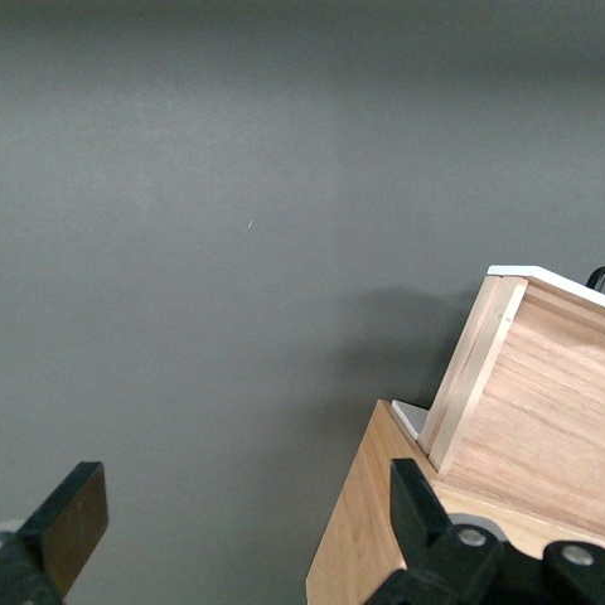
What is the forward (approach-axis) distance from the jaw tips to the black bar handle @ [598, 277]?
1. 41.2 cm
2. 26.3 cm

2.

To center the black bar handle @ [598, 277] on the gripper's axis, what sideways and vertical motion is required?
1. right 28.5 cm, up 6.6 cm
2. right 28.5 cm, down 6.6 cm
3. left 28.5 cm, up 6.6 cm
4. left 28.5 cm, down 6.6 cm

1.

